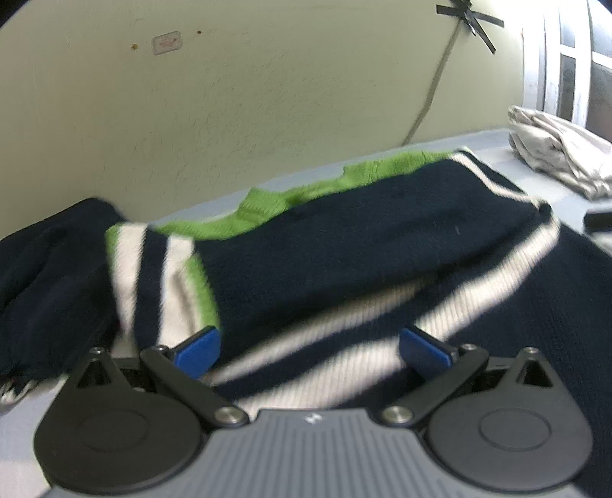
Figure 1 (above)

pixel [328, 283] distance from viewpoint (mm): 153
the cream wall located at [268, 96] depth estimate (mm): 296
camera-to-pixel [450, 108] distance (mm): 399
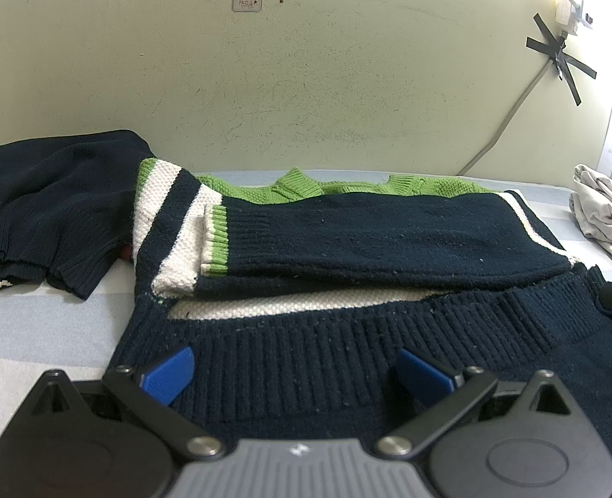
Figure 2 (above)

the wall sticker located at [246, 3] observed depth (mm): 287
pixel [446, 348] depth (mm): 150
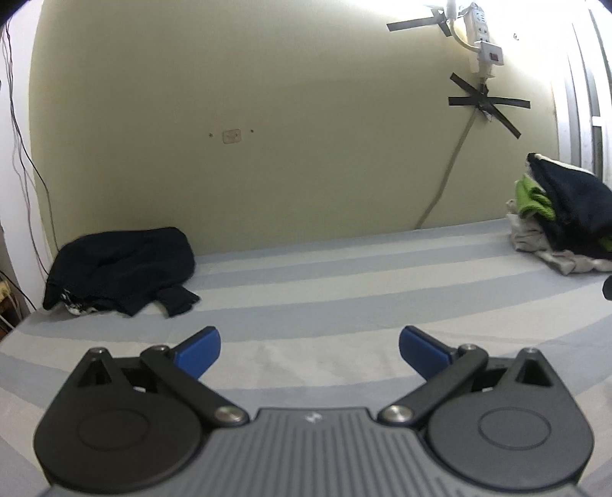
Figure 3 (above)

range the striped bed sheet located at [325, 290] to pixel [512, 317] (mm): 201
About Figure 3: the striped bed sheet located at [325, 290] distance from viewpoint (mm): 328
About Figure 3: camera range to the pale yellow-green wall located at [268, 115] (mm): 448
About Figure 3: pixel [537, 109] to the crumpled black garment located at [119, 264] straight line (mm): 883
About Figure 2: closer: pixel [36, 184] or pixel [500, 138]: pixel [36, 184]
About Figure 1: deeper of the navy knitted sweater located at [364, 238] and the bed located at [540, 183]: bed
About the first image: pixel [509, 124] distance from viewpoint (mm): 468
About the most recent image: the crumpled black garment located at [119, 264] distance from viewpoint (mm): 398
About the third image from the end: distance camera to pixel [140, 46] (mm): 198
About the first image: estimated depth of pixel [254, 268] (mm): 173
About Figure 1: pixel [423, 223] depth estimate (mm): 191
